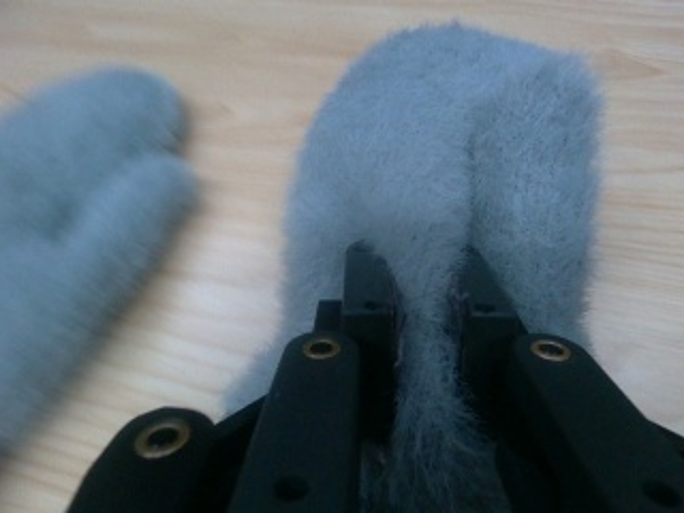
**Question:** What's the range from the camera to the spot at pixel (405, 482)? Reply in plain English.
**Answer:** From where the picture was taken, the spot at pixel (405, 482) is about 2.9 inches away.

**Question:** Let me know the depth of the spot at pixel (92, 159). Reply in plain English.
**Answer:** The distance between the lens and the spot at pixel (92, 159) is 7.5 inches.

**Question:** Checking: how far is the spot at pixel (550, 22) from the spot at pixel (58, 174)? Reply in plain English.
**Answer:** From the spot at pixel (550, 22) to the spot at pixel (58, 174) it is 10.4 inches.

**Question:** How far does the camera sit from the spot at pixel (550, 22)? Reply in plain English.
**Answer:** The spot at pixel (550, 22) lies at roughly 10.3 inches from the camera.

